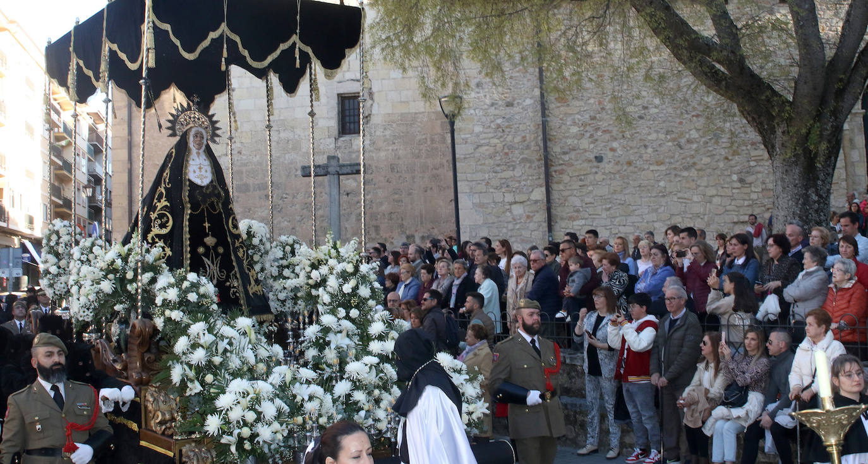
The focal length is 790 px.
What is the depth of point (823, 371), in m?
2.652
